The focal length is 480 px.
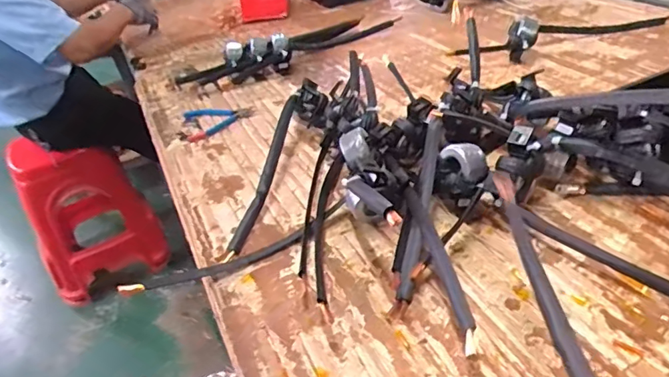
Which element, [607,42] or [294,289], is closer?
[294,289]

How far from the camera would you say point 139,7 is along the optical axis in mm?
1381

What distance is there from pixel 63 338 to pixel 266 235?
1.349 m

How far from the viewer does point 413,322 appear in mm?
516

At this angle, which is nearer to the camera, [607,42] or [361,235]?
[361,235]

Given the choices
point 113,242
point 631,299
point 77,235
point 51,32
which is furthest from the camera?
point 77,235

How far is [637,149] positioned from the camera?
0.616 meters

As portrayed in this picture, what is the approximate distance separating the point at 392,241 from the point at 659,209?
0.338 m

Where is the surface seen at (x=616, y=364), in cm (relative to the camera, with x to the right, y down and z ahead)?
(26.4, 16.4, 45.1)

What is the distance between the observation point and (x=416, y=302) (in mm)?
536

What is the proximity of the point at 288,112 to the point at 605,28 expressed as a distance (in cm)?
80.3

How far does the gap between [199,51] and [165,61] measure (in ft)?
0.351

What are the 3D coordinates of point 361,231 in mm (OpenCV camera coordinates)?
(36, 58, 649)

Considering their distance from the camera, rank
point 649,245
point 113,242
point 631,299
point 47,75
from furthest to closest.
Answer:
point 113,242
point 47,75
point 649,245
point 631,299

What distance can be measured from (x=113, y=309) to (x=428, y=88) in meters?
1.284

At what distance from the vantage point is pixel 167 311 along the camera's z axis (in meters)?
1.593

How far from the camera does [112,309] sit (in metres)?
1.619

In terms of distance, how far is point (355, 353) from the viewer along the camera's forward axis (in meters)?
0.497

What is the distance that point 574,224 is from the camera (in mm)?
608

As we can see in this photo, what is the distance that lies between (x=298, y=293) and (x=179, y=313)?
1164mm

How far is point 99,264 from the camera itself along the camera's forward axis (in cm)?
165.5

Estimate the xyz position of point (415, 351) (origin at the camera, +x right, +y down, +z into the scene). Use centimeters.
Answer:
(8.2, 16.5, 48.9)

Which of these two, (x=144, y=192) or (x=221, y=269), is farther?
(x=144, y=192)
